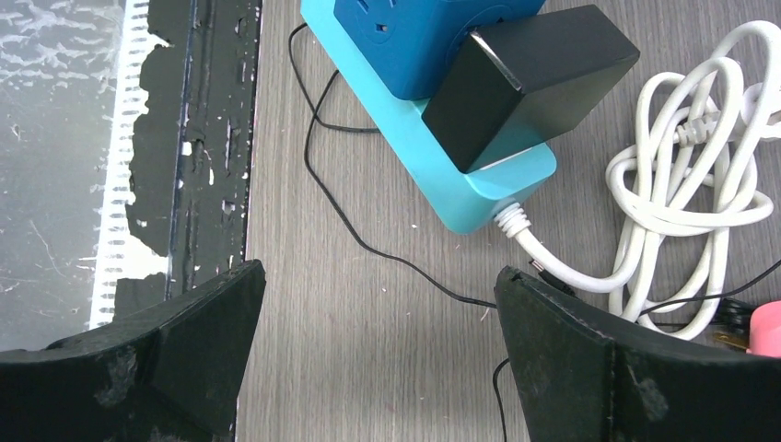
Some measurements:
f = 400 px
> Of the black adapter and the blue socket block located at (408, 32), how many sit further left in the photo than the blue socket block located at (408, 32): none or one?
none
> From the camera's view, to sweep the black adapter away from the gripper, do you sweep to the left?
no
